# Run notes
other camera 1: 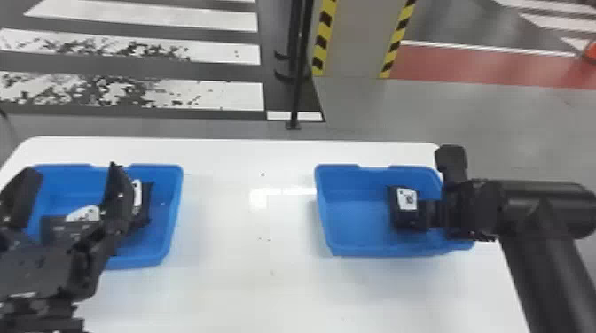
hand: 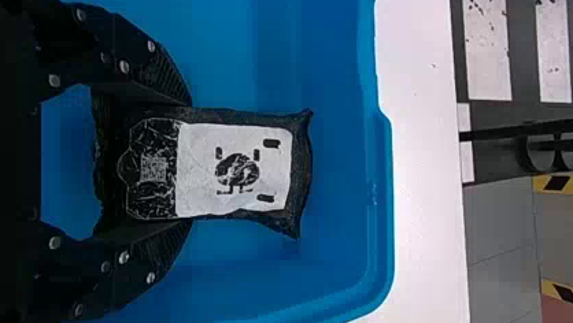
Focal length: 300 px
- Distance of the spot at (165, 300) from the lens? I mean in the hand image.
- 0.166 metres
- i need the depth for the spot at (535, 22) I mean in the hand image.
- 1.817 metres
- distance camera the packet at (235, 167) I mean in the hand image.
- 0.182 metres
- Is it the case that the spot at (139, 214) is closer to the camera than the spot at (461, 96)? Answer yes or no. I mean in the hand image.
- Yes
